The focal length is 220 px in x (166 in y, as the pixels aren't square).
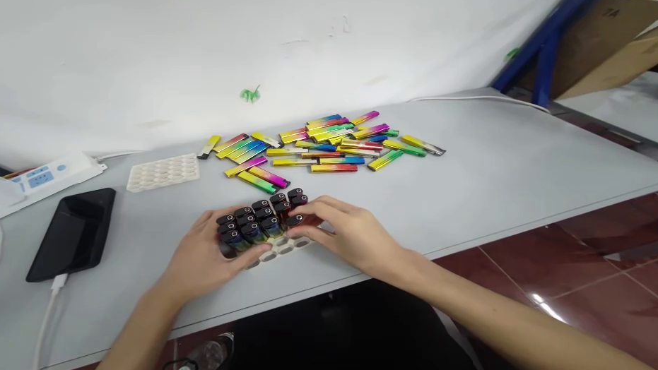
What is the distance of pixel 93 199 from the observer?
33.3cm

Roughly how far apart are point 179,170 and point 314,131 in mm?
272

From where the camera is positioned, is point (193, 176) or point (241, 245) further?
point (193, 176)

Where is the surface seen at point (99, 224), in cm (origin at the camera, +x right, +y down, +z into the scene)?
(-35.0, 8.1, 31.0)

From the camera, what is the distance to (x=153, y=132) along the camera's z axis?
1.296 ft

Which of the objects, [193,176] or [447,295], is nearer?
[447,295]

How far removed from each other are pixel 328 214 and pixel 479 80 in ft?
2.158

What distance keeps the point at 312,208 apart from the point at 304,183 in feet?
0.447

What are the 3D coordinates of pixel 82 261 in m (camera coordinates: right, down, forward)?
(-0.331, 0.137, 0.279)

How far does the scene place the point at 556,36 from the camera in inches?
18.70

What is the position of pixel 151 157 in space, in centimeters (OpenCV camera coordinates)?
(-36.6, -7.3, 41.2)

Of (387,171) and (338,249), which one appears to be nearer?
(338,249)

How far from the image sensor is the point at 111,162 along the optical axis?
1.265 feet

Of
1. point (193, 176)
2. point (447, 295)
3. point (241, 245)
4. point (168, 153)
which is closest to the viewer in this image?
point (447, 295)

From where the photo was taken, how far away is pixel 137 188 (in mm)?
348

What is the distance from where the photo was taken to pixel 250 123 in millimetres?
435

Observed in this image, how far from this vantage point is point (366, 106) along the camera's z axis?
1.726 ft

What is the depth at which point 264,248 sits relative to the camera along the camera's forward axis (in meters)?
0.274

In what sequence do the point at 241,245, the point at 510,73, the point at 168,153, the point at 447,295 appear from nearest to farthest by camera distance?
1. the point at 447,295
2. the point at 241,245
3. the point at 168,153
4. the point at 510,73

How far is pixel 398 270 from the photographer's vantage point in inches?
9.57

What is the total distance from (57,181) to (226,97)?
0.355 meters

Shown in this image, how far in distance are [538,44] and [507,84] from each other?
0.126 metres

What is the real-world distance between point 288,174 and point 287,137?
0.119m
